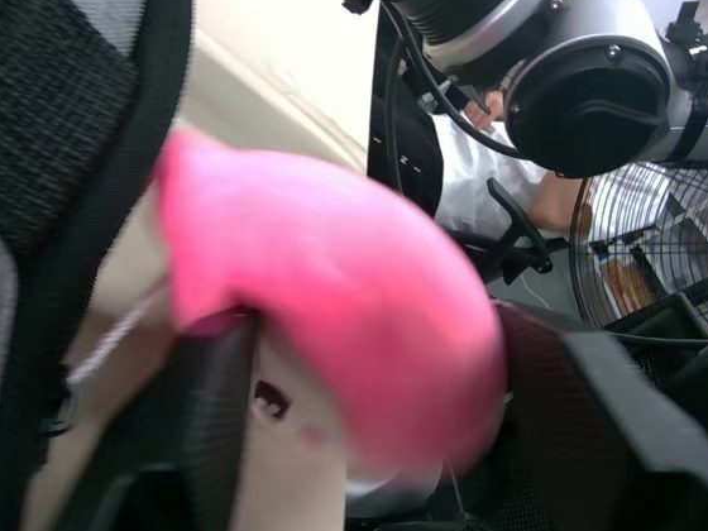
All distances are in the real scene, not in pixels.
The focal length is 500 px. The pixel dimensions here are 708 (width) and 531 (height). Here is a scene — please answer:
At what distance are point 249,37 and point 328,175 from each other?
0.920 ft

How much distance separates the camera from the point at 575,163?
0.794ft

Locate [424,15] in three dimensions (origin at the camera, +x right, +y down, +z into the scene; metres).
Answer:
(0.031, -0.110, 0.222)

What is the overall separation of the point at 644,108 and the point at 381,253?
19.4 centimetres

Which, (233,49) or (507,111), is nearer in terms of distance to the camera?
(507,111)

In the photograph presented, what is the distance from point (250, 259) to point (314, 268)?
0.012m

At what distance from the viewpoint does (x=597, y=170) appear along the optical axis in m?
0.244

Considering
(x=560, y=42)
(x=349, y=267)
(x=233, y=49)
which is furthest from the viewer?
(x=233, y=49)

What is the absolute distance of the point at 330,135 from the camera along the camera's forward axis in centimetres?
33.7

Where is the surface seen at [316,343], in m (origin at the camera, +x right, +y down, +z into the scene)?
(-0.007, 0.014, 0.087)

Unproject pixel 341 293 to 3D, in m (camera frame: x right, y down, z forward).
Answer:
(-0.002, 0.005, 0.086)

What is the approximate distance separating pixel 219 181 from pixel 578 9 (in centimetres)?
19.2

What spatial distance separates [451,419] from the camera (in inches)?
3.49

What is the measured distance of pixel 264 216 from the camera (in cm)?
8.9

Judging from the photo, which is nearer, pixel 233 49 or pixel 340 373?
pixel 340 373

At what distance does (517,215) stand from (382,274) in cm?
105.9

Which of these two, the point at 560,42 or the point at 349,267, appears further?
the point at 560,42

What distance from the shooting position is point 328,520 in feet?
0.576

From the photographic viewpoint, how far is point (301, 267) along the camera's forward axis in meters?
0.087

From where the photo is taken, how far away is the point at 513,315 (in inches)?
3.53

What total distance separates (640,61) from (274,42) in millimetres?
238

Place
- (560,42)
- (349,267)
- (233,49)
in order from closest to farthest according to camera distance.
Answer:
(349,267) < (560,42) < (233,49)

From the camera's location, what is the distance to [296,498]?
17.1 cm
